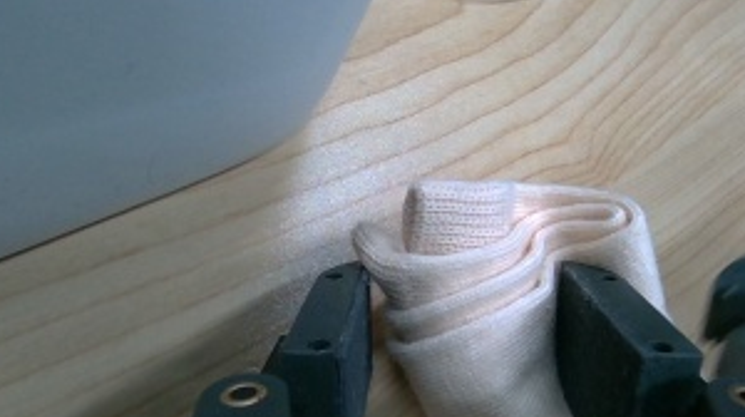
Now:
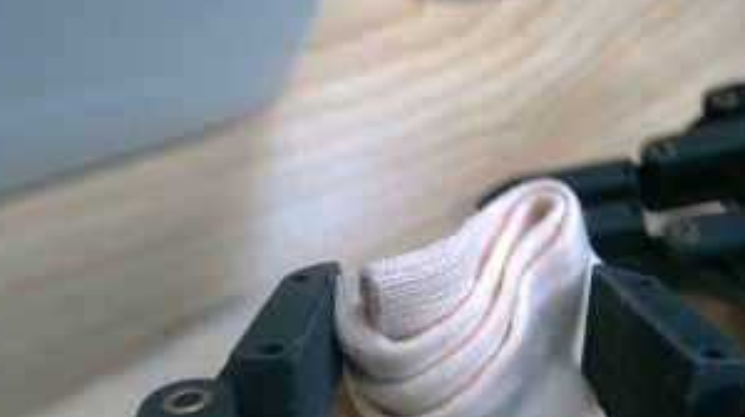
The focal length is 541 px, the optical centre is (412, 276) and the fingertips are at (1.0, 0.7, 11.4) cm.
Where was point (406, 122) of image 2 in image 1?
[450, 140]
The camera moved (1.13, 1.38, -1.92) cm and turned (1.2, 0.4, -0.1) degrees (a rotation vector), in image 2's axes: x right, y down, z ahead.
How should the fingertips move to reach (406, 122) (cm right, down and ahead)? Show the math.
Match in image 1: (450, 140)
Lens distortion: small
Without the rotation = (450, 140) rotated by (-1.2, -0.4, 0.1) degrees = (446, 152)
Disparity in x = 446 - 406 = 40 px
Pixels from centre = 446 - 412 = 34 px
Depth = (focal length * move right - pixels from centre * move ahead) / disparity = (541 * 1.13 - 34 * (-1.92)) / 40 = (611.33 - (-65.28)) / 40 = 676.61 / 40 = 16.9 cm
Right of the camera = (x - centre x) * depth / focal length = (406 - 412) * 16.9 / 541 = -0.2 cm
Down from the camera = (y - centre y) * depth / focal length = (122 - 276) * 16.9 / 541 = -4.8 cm
From the fingertips = (right, down, depth) - fingertips = (-0.2, -4.8, 16.9) - (1.0, 0.7, 11.4) = (-1.2, -5.5, 5.5) cm
Would closing now pinch that exact spot? no
